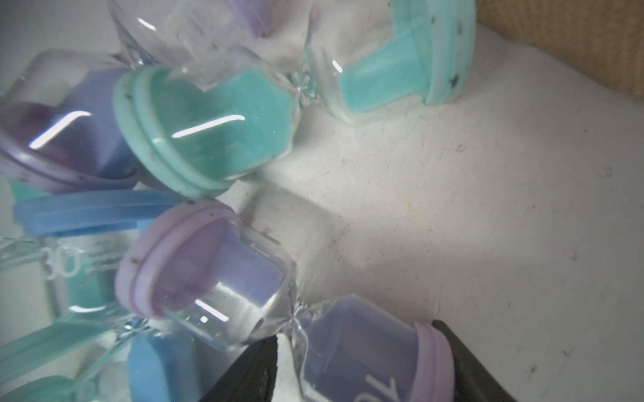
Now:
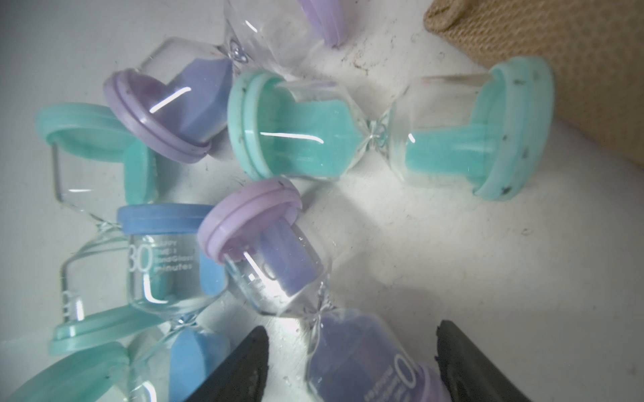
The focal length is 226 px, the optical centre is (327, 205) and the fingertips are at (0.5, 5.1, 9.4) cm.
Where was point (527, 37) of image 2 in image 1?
out of view
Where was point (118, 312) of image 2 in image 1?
[41, 332]
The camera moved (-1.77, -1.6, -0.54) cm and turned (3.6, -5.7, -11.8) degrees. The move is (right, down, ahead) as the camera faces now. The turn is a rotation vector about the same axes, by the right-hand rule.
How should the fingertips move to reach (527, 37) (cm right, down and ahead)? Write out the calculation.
In image 1: out of view, so can't triangulate
Depth: about 8.1 cm
Right of the camera: about 7.2 cm
Down from the camera: about -5.6 cm
Offset = (right, down, depth) - fingertips = (7.2, -5.6, 8.1) - (0.5, 5.1, 9.4) = (6.7, -10.7, -1.3) cm
Between the fingers? no
